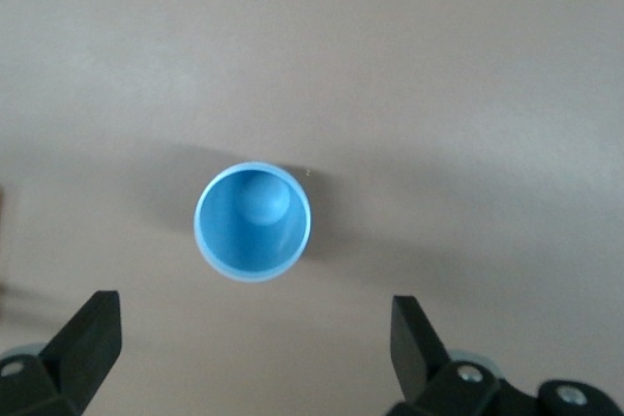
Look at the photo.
the cup located at (x=253, y=209) distance from fingertips = 25.1 cm.
